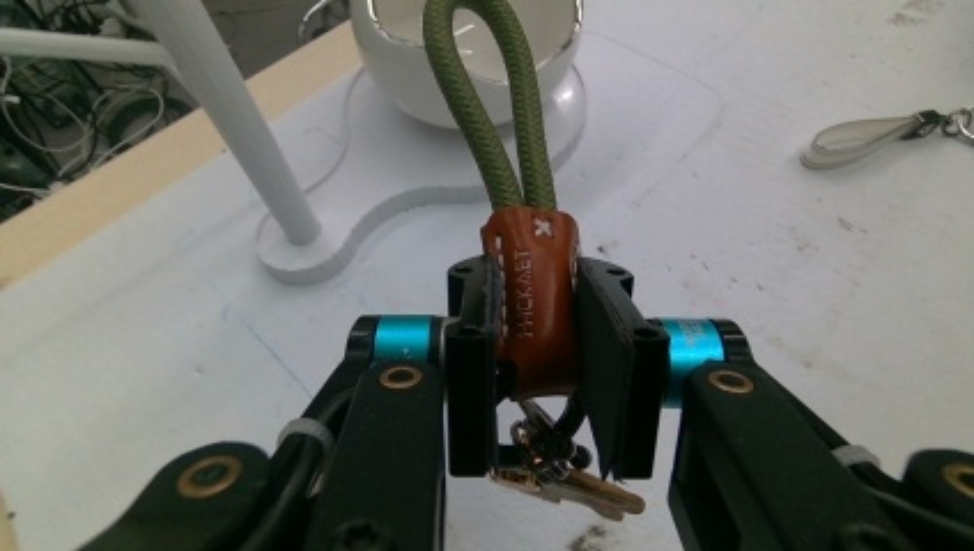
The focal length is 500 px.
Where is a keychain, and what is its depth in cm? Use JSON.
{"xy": [846, 141], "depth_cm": 30.5}
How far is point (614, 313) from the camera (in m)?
0.08
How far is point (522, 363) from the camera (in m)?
0.09
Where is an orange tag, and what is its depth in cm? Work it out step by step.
Position in the image: (529, 235)
Edges: (530, 207), (533, 395)
Size in the image = sqrt((533 - 530)^2 + (395 - 207)^2) = 188 px
Physical size ≈ 3.5 cm
Depth = focal length * physical size / size in the image = 500 * 3.5 / 188 = 9.3 cm
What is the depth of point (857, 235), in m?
0.29
